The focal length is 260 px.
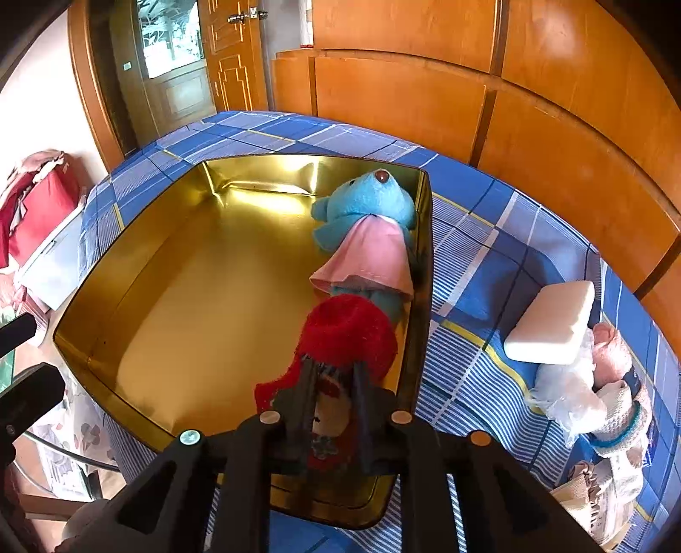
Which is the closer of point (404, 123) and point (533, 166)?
point (533, 166)

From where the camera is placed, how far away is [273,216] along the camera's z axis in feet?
0.86

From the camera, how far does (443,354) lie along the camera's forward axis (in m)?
0.17

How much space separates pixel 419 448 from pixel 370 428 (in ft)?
0.06

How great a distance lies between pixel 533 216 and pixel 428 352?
269mm

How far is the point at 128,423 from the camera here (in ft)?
0.44

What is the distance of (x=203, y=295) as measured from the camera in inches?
8.19

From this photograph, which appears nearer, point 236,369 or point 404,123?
point 236,369

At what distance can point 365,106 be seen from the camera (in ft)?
1.38

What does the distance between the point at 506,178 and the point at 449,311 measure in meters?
0.31

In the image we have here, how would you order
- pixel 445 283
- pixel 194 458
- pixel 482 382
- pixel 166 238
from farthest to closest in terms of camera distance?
pixel 166 238 → pixel 445 283 → pixel 482 382 → pixel 194 458

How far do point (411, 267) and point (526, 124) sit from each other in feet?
1.06

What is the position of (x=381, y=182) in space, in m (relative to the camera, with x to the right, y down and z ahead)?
(0.033, -0.081, 0.172)

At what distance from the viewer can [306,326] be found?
140 millimetres

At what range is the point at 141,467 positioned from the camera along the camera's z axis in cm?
12.0

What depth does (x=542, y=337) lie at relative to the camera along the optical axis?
0.13 metres

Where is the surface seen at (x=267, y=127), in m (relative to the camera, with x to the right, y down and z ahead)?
(-0.144, -0.364, 0.464)

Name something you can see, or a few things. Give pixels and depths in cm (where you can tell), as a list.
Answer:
- white foam block (553, 323): 13.7 cm
- pink skirt (366, 226): 18.2 cm
- red-haired doll (347, 336): 12.7 cm
- gold tray (141, 221): 21.5 cm
- red bag (38, 204)
